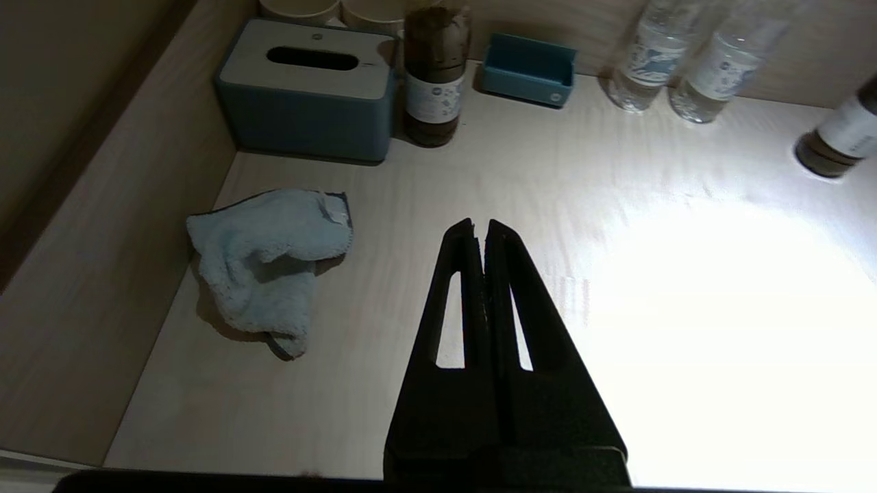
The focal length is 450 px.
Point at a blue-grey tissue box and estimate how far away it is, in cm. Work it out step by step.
Pixel: (305, 77)
Opposite edges: (214, 80), (392, 97)
Span in the image = √((392 - 214)² + (97 - 80)²) = 179 px
True span ≈ 16.1 cm
Distance from the camera = focal length · true span / span in the image = 450 · 16.1 / 179 = 40.5 cm
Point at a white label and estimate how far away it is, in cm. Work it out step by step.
Pixel: (434, 98)
Opposite edges: (407, 98), (461, 101)
Span in the image = √((461 - 407)² + (101 - 98)²) = 54 px
True span ≈ 5.6 cm
Distance from the camera = focal length · true span / span in the image = 450 · 5.6 / 54 = 46.7 cm
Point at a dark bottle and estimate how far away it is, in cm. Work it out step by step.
Pixel: (442, 59)
Opposite edges: (406, 73), (463, 73)
Span in the image = 463 - 406 = 57 px
True span ≈ 5.5 cm
Distance from the camera = focal length · true span / span in the image = 450 · 5.5 / 57 = 43.4 cm
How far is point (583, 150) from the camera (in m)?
0.54
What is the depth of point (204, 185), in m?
0.42
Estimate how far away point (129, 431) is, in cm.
32.9
